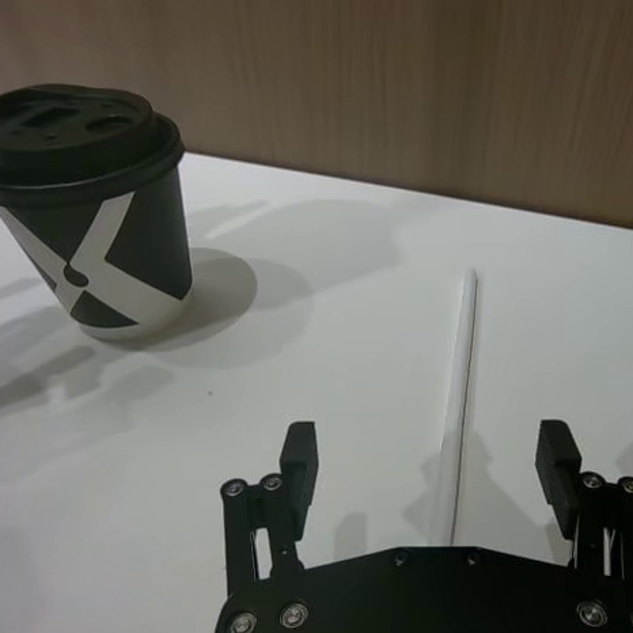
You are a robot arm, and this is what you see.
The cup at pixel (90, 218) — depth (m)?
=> Measured from the camera, the cup at pixel (90, 218) is 0.22 m away.
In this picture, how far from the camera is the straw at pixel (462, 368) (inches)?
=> Measured from the camera, the straw at pixel (462, 368) is 11 in away.
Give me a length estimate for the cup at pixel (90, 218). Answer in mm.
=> The actual length of the cup at pixel (90, 218) is close to 117 mm.
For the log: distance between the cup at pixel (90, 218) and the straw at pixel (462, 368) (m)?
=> The straw at pixel (462, 368) lies at a distance from the cup at pixel (90, 218) of about 0.18 m.
